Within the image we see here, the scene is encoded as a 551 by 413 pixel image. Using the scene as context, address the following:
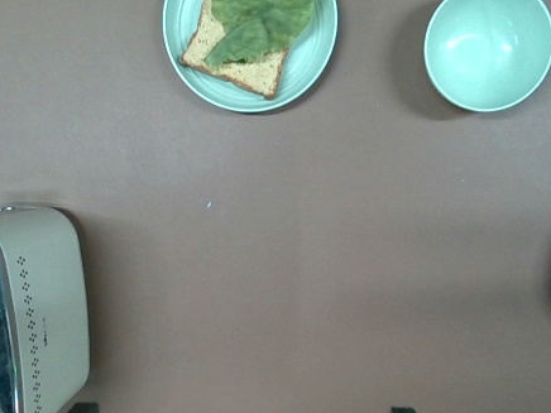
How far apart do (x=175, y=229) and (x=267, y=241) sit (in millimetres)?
117

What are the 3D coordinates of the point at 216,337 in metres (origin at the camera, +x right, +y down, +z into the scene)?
(-0.076, 0.170, 0.620)

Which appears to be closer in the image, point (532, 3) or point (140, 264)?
point (532, 3)

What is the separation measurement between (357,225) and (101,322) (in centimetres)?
35.2

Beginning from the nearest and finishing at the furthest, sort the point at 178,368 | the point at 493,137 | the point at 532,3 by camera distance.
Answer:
the point at 532,3, the point at 493,137, the point at 178,368

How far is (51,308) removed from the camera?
1.713 ft

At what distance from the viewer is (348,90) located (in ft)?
1.946

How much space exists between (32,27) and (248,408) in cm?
54.7

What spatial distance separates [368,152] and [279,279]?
0.622 feet

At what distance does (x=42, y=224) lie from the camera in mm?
547

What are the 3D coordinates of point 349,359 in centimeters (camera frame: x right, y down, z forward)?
(9.5, 19.6, 61.2)

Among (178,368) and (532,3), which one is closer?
(532,3)

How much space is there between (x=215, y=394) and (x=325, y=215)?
0.275m

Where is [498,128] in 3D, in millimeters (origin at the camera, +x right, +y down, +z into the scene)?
(264, -92, 586)

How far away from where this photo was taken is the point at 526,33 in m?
0.552

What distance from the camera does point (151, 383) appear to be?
2.063 ft

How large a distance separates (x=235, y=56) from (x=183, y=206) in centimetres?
18.8

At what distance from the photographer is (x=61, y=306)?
54.4cm

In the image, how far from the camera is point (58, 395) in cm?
53.2

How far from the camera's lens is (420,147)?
1.943 feet

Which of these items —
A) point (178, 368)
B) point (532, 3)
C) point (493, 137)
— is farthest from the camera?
point (178, 368)

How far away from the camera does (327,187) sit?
23.66 inches
